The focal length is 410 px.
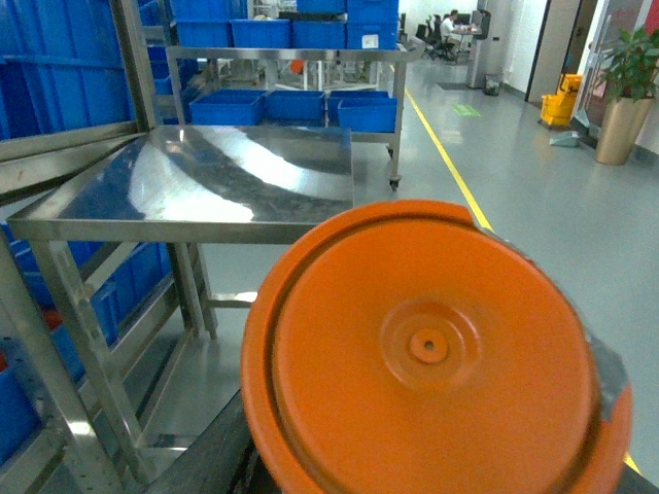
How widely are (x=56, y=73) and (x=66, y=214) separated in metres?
0.403

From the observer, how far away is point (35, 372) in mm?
718

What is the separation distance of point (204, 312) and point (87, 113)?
0.739 meters

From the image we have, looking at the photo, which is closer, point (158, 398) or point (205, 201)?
point (205, 201)

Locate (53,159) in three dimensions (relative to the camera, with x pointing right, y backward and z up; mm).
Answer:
(-528, -760, 178)

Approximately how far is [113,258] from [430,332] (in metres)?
0.902

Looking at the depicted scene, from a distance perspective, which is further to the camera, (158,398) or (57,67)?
(158,398)

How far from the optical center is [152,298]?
1.303 meters

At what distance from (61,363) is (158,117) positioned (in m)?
0.680

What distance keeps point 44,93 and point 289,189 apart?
0.558 m

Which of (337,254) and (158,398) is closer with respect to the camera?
(337,254)

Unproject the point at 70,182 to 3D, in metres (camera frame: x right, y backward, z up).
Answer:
(-0.504, -0.773, 0.136)

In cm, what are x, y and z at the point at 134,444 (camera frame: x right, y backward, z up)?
(-46.9, -94.5, -43.7)

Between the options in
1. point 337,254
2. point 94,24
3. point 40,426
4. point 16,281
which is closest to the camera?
point 337,254

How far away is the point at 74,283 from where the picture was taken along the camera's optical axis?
0.723 m

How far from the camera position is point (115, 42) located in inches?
41.13

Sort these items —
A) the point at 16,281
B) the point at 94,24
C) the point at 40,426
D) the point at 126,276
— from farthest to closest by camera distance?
the point at 126,276 → the point at 94,24 → the point at 40,426 → the point at 16,281

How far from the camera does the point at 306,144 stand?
3.345ft

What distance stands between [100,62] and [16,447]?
2.808 ft

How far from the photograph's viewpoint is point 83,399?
921mm

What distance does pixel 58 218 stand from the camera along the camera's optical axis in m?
0.645

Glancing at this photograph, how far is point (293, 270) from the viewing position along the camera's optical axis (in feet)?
0.218

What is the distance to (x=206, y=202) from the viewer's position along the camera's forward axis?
0.713m
